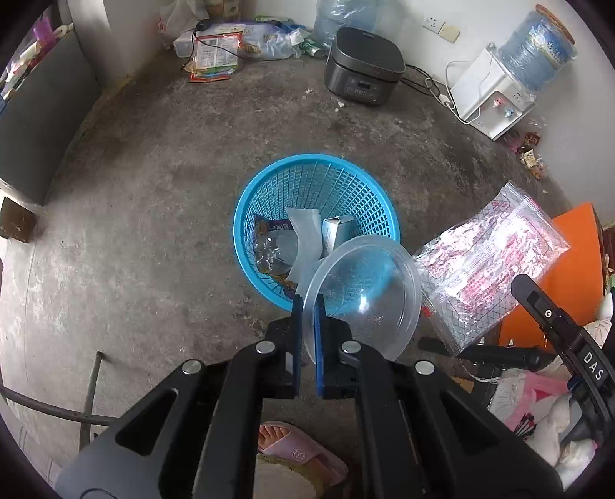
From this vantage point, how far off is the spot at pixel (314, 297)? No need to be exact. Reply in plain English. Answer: Roughly 115 millimetres from the viewpoint.
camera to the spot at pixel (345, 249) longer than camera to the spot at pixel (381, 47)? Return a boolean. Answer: False
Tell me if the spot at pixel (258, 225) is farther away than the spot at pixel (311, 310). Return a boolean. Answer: True
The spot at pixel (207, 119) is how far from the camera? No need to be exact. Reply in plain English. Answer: Looks like 599 millimetres.
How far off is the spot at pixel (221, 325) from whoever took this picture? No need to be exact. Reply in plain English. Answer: 483 millimetres from the camera.
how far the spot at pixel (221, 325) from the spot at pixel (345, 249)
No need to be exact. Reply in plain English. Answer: My estimate is 455 millimetres.
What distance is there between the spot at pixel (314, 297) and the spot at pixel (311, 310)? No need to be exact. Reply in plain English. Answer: Roughly 7 millimetres.
